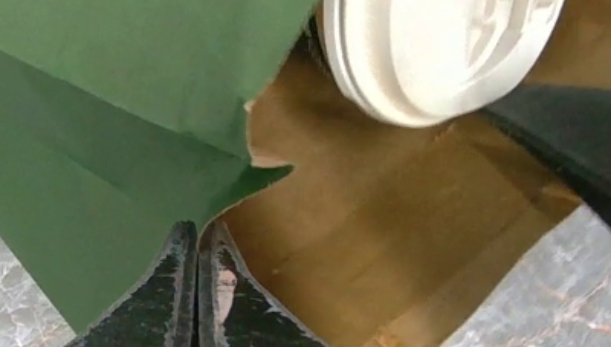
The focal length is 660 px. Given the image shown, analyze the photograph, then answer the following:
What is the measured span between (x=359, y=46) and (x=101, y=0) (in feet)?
0.245

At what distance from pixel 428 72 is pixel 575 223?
0.290 metres

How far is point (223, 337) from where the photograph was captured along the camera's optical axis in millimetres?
85

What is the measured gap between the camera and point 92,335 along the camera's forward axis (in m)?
0.084

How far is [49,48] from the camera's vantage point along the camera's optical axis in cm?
12.9

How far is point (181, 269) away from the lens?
111 mm

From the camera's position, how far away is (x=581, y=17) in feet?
0.789

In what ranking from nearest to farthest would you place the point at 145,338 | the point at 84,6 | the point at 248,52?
the point at 145,338 → the point at 248,52 → the point at 84,6

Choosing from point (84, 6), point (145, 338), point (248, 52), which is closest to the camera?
point (145, 338)

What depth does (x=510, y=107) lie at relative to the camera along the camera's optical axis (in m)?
0.212

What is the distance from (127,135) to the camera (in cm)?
11.9

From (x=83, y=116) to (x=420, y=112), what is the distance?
0.350 feet

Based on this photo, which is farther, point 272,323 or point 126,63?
point 126,63

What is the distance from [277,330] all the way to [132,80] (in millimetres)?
54

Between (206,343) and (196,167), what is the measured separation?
1.39 inches

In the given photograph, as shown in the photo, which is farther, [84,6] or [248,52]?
[84,6]

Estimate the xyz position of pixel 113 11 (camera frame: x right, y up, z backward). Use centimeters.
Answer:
(-3.7, 3.1, -12.3)

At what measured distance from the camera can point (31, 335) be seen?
31.2cm

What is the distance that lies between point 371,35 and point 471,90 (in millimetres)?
47

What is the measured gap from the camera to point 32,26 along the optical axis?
0.437 feet

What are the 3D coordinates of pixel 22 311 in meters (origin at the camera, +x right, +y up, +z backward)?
(-0.141, -0.069, -0.313)

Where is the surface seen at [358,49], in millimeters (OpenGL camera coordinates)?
(13, 33, -177)
